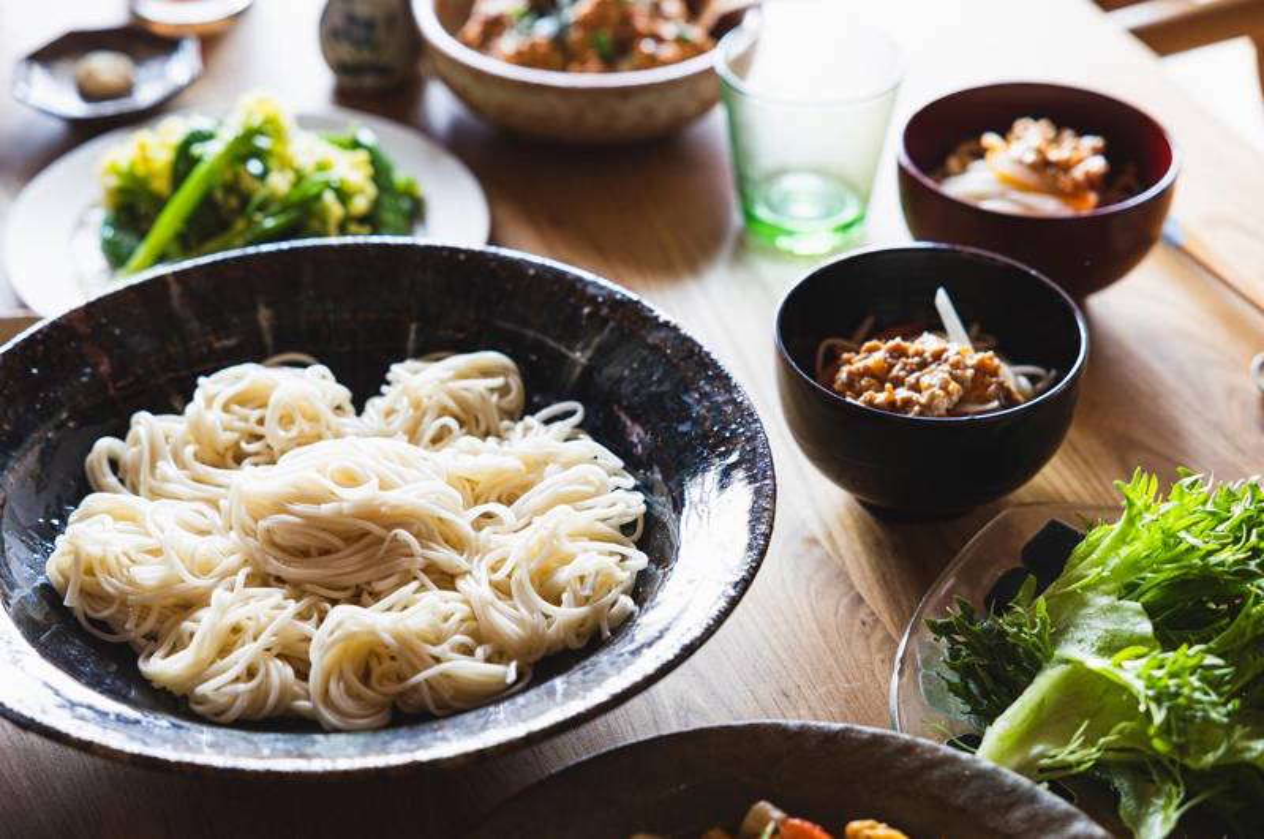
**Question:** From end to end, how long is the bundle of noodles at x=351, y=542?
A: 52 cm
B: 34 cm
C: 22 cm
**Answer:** C

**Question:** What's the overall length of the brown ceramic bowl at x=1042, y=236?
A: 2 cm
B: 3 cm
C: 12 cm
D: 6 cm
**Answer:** C

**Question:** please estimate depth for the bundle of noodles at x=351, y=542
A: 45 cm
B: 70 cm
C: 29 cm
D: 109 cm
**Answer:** B

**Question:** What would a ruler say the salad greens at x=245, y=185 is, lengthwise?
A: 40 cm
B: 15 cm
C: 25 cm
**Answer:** B

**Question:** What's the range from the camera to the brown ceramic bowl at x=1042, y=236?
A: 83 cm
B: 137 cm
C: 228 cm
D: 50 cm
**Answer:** A

